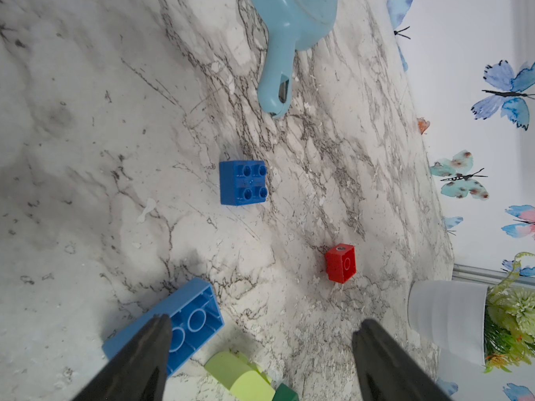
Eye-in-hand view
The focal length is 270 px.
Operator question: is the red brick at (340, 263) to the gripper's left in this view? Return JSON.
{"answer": false}
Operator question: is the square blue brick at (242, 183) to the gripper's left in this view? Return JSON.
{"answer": true}
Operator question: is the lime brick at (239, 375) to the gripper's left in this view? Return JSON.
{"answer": true}
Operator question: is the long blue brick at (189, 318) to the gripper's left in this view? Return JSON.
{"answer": true}
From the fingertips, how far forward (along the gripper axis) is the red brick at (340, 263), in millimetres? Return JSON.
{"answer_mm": 159}
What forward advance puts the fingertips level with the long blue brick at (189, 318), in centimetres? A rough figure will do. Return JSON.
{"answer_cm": 5}
